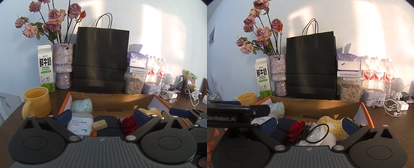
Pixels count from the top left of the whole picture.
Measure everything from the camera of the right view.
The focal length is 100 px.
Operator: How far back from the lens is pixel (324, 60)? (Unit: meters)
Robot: around 0.436 meters
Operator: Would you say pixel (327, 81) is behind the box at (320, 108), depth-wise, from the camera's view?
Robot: yep
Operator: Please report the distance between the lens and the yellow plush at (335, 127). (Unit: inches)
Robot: around 7.6 inches
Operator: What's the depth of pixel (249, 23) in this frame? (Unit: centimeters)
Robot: around 36.8 centimeters
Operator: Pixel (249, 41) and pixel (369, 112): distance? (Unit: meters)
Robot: around 0.973 meters
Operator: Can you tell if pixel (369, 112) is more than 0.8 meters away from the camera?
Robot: nope
